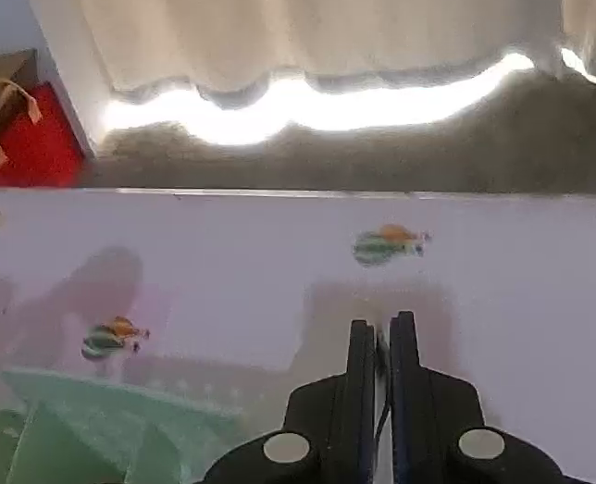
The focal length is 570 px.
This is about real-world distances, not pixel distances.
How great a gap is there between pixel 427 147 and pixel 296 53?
41.6 centimetres

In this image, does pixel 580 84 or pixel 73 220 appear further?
pixel 580 84

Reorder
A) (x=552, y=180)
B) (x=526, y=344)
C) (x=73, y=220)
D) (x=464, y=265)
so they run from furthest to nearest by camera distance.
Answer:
(x=552, y=180)
(x=73, y=220)
(x=464, y=265)
(x=526, y=344)

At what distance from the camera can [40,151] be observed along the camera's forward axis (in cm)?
131.9

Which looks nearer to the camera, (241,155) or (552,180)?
(552,180)

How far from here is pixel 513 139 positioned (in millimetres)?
1230

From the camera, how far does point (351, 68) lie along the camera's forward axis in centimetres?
138.6

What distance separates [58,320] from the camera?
443mm

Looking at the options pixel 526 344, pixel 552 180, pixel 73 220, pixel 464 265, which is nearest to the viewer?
pixel 526 344

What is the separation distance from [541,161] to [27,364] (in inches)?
43.06

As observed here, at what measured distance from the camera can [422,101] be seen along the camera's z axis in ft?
4.559

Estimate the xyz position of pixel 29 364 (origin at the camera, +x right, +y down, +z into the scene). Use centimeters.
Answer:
(-21.9, 10.0, 41.8)

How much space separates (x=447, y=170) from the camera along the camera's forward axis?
3.962 feet

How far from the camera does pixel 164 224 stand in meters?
0.497

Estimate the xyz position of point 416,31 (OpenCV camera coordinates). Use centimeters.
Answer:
(27.9, -50.4, 128.6)

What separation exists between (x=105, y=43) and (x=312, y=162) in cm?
67.8

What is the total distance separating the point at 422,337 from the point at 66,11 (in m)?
1.326

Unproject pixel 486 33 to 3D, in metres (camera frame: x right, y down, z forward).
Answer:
(0.455, -0.511, 1.282)

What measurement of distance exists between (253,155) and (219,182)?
0.110 m

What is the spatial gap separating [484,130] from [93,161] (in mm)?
1040

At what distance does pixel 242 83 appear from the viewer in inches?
57.79

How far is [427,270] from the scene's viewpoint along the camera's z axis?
0.405m

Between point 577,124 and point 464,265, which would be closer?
point 464,265
